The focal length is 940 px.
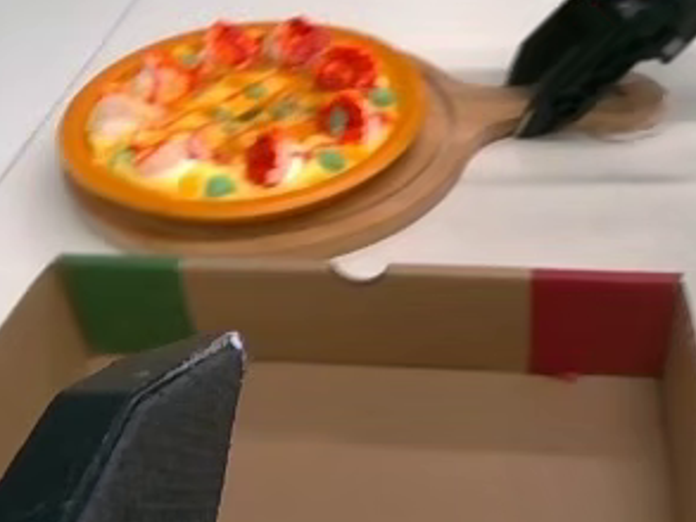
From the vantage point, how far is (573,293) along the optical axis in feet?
0.984

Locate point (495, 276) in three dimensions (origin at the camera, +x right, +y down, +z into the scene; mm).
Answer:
(48, 5, 302)

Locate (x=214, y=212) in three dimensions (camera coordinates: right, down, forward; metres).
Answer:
(-0.053, -0.020, 0.394)

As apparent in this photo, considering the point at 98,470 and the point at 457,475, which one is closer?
the point at 98,470

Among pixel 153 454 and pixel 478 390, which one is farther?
pixel 478 390

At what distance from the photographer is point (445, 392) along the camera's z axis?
32.7cm

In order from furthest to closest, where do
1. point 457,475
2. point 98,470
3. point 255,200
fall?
point 255,200, point 457,475, point 98,470

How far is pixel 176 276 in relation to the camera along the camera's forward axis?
12.94 inches

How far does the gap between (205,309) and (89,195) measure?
0.422 feet

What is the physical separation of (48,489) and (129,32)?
1.806ft

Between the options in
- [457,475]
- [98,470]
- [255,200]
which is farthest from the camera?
[255,200]

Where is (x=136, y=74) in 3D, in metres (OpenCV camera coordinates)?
(-0.100, -0.089, 0.471)

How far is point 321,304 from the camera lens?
323mm

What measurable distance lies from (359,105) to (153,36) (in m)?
0.202

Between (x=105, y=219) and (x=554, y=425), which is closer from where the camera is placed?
(x=554, y=425)

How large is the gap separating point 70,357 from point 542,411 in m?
0.169

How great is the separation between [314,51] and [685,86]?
191 mm

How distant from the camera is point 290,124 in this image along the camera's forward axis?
43.3 centimetres

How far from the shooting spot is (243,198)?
0.398 metres

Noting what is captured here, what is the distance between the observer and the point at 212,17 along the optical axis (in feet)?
1.939

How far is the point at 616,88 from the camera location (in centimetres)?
46.1

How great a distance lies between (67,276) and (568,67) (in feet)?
0.782

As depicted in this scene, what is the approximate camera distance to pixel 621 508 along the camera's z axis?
11.03 inches
